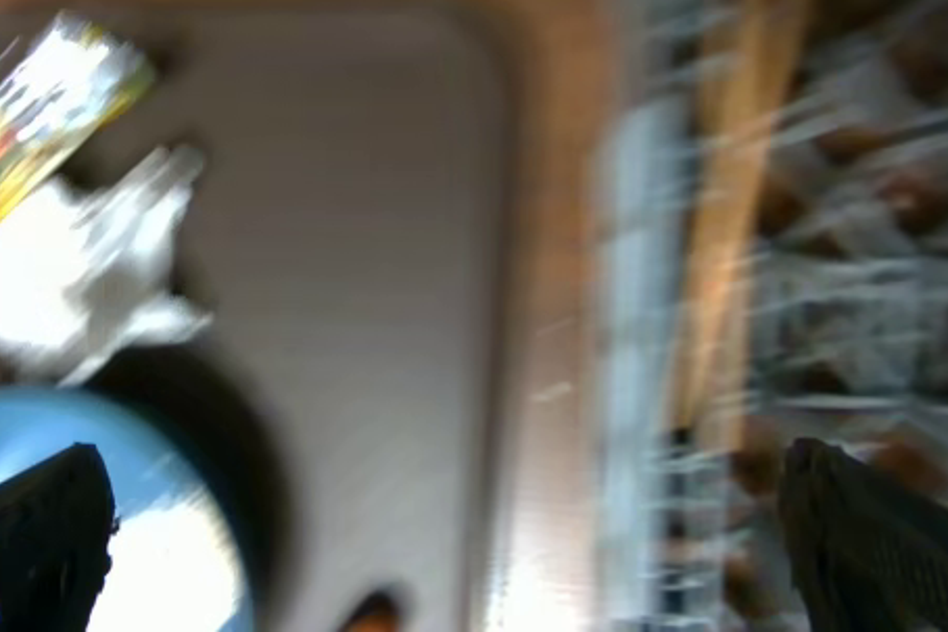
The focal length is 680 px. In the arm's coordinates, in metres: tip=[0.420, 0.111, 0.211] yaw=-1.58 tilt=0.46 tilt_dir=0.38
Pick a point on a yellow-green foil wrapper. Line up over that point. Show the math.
Yellow-green foil wrapper: pixel (82, 78)
Where the gripper would land: (518, 328)
Error right in the picture ≈ -0.212 m
Error up in the picture ≈ 0.117 m
Picture right, in the arm's axes = (cos(yaw), sin(yaw)) = (cos(-1.58), sin(-1.58)) = (-0.009, -1.000)
Picture up, in the arm's axes = (-sin(yaw), cos(yaw)) = (1.000, -0.009)
Move = error right × picture right + error up × picture up = -0.212 × (-0.009, -1.000) + 0.117 × (1.000, -0.009) = (0.119, 0.211) m
Goal = tip + move = (0.420, 0.111) + (0.119, 0.211) = (0.539, 0.322) m
Length of the move = √(0.119² + 0.211²) = 0.242 m
Lined up to begin with (within 0.02 m)? 0.242 ≥ 0.02, so no
